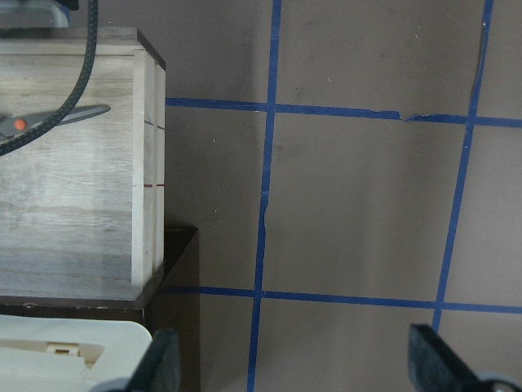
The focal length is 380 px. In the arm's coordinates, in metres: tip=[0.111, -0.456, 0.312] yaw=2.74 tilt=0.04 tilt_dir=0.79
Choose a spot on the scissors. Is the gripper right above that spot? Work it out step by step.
Scissors: pixel (11, 126)
Where the gripper would land: (277, 208)
Offset right in the picture ≈ -0.245 m
Offset up in the picture ≈ 0.102 m
Picture right, in the arm's axes = (cos(yaw), sin(yaw)) = (cos(2.74), sin(2.74)) = (-0.920, 0.391)
Picture up, in the arm's axes = (-sin(yaw), cos(yaw)) = (-0.391, -0.920)
Move = offset right × picture right + offset up × picture up = -0.245 × (-0.920, 0.391) + 0.102 × (-0.391, -0.920) = (0.186, -0.190) m
Target = tip + move = (0.111, -0.456) + (0.186, -0.190) = (0.297, -0.646) m
Distance to move = √(0.186² + (-0.190)²) = 0.266 m
Lined up (within 0.02 m)? 0.266 ≥ 0.02, so no
